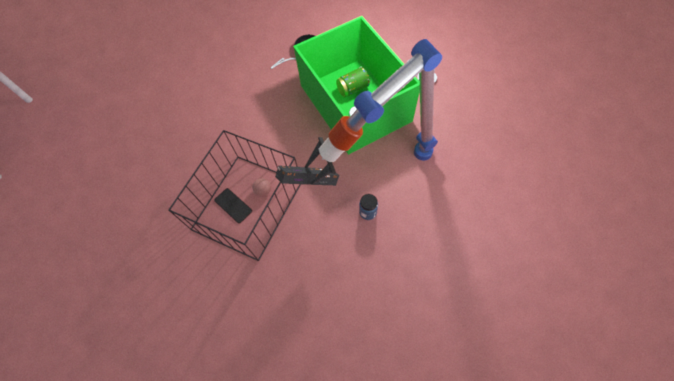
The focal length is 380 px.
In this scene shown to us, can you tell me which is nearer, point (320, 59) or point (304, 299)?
point (304, 299)

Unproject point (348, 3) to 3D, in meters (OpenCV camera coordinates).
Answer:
(0.056, -0.903, 1.838)

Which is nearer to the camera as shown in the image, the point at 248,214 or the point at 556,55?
the point at 248,214

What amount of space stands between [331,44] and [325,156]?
2.228 feet

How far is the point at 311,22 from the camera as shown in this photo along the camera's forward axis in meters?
1.793

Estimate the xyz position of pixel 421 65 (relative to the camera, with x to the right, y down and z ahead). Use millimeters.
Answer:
(207, -306, 932)

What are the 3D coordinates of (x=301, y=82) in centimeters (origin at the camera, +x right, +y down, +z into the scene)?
(-14.7, -45.2, 158.6)

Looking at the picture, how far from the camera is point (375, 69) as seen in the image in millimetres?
1585

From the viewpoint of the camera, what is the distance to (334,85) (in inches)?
63.72

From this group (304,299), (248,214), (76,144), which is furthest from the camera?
(76,144)

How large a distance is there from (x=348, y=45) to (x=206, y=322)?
1174 mm

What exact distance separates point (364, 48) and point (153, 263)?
115.8 centimetres

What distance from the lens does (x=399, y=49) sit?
169.4 cm

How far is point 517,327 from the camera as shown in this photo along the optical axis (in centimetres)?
117.5

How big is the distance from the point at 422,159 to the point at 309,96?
53.5cm

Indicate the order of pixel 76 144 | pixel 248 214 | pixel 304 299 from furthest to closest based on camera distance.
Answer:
pixel 76 144, pixel 248 214, pixel 304 299

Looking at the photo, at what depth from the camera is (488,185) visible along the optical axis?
1388 millimetres

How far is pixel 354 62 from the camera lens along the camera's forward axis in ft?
5.473

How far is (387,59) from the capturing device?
145.0cm

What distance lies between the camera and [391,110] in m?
1.369

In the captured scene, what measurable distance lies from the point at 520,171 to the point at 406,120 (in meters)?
0.461

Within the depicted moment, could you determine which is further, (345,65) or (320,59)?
(345,65)

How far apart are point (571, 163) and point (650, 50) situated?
718 millimetres
